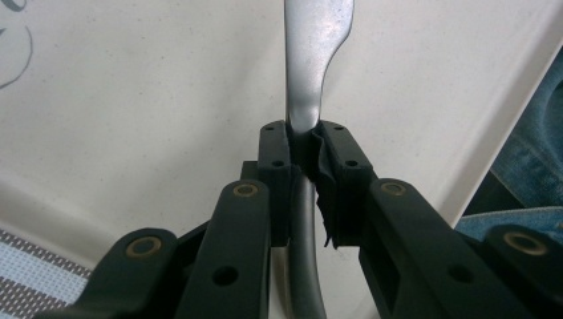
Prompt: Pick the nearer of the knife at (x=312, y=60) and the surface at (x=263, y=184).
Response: The surface at (x=263, y=184).

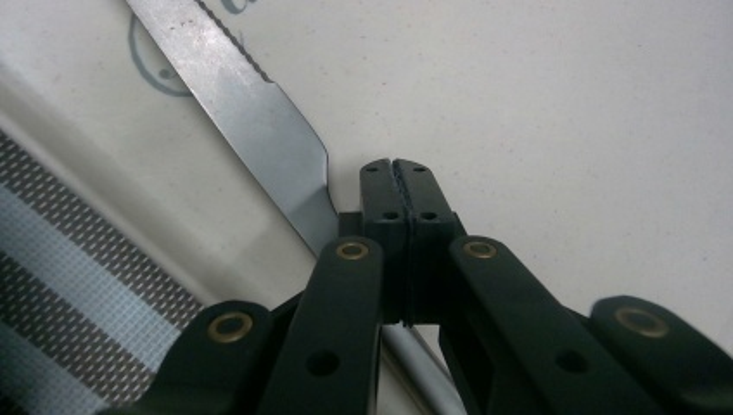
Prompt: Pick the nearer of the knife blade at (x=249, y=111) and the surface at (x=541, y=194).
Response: The knife blade at (x=249, y=111).

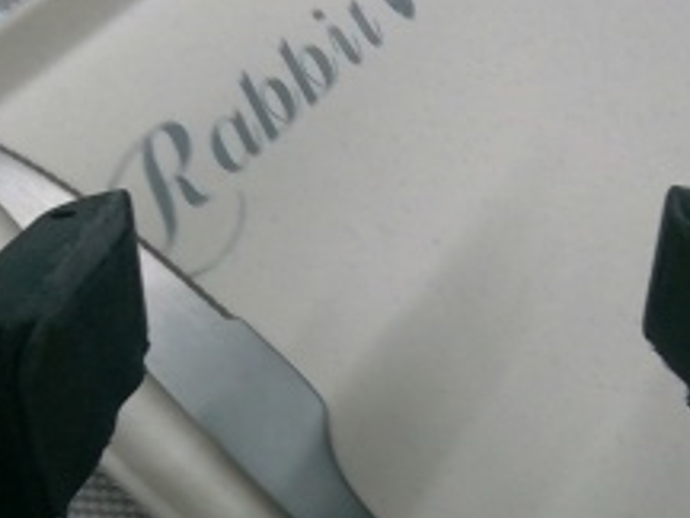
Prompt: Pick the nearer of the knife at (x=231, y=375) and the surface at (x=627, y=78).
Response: The knife at (x=231, y=375).

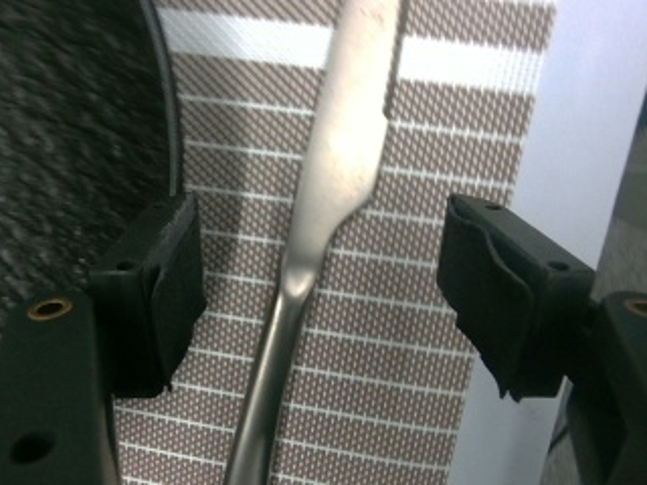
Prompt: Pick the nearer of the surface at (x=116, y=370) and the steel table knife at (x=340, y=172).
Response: The surface at (x=116, y=370).

